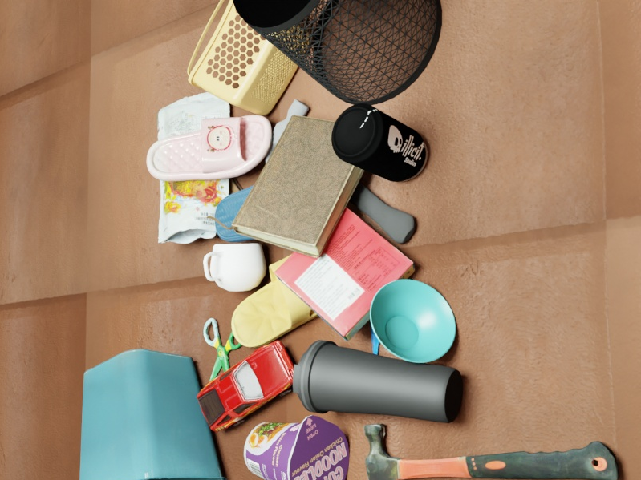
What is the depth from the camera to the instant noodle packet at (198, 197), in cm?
126.7
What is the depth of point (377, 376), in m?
0.96
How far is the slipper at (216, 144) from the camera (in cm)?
120.9
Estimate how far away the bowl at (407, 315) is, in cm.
100.6
